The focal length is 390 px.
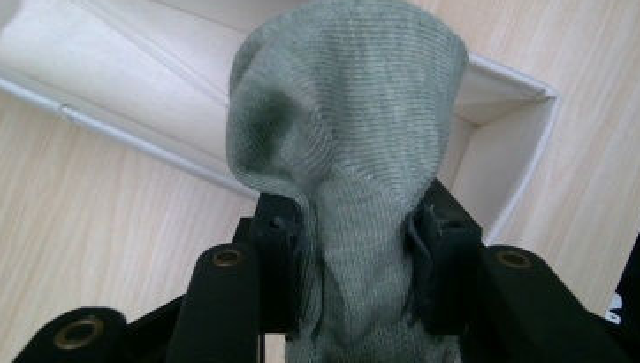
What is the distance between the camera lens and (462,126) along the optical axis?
27.1 cm

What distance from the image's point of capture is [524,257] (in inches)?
2.92

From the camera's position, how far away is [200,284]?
66 millimetres

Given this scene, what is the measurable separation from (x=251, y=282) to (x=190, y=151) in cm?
23.4

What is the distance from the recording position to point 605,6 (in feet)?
0.905

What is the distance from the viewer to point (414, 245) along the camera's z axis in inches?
3.46

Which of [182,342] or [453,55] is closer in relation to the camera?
[182,342]

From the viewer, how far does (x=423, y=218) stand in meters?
0.088

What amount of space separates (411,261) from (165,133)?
0.810 feet

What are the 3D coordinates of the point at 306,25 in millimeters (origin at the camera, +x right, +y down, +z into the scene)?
(-3, -34, 82)

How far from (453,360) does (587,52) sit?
0.919ft

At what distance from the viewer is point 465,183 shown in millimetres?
239

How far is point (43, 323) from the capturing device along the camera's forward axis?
11.81 inches

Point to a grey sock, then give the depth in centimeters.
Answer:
(347, 144), 8.7 centimeters

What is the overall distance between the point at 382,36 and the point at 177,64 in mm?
247

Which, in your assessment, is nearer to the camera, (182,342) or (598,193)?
(182,342)

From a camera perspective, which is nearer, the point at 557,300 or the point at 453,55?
the point at 557,300

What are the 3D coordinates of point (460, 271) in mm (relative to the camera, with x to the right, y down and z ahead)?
(29, 19, 80)
